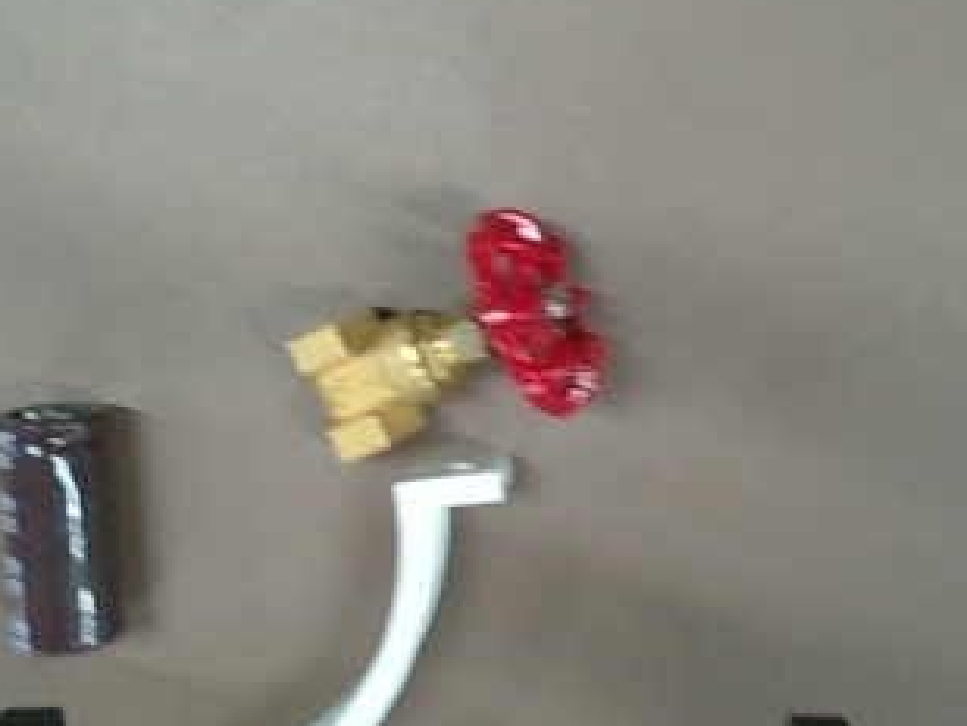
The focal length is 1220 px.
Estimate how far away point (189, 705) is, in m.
0.335
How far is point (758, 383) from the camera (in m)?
0.314
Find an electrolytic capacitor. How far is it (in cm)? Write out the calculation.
Position in the image: (64, 530)
Edge pixels: (52, 655), (59, 402)
Apparent span = sqrt((59 - 52)^2 + (655 - 402)^2) = 253 px
True span: about 6.4 cm
Distance = focal length * true span / apparent span = 1220 * 6.4 / 253 = 30.9 cm
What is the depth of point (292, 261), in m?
0.318
